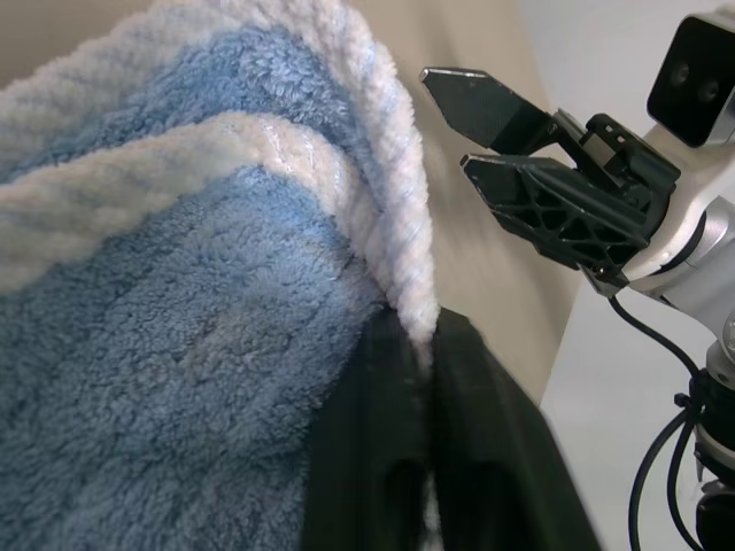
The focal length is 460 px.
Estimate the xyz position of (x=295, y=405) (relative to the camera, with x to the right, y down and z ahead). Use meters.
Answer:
(-0.012, 0.022, 0.076)

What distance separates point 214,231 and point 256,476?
0.136 ft

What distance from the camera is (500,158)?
0.489 ft

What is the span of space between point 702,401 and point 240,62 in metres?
0.32

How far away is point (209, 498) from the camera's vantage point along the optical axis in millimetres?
70

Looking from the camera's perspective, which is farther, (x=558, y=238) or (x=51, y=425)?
(x=558, y=238)

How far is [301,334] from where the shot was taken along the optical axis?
82 mm

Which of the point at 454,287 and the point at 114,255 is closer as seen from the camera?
the point at 114,255

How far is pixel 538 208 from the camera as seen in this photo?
0.16 meters

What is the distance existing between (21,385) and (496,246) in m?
0.33

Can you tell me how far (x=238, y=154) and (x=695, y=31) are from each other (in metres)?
0.19

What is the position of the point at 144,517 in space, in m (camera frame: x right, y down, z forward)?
(-0.033, 0.035, 0.066)

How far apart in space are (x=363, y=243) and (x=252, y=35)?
0.04 m

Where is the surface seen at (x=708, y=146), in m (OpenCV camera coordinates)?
(0.138, -0.053, 0.182)

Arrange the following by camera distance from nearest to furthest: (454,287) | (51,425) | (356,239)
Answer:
(51,425) < (356,239) < (454,287)

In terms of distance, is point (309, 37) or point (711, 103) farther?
point (711, 103)

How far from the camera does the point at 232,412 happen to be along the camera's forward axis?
7.3 centimetres

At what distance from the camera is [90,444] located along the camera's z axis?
66 mm

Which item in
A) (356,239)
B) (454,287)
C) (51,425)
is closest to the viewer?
(51,425)

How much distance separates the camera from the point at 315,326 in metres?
0.08

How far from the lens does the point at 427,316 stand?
75 millimetres

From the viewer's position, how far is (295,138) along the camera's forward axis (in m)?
0.09

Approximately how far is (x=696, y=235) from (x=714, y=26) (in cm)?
8.8
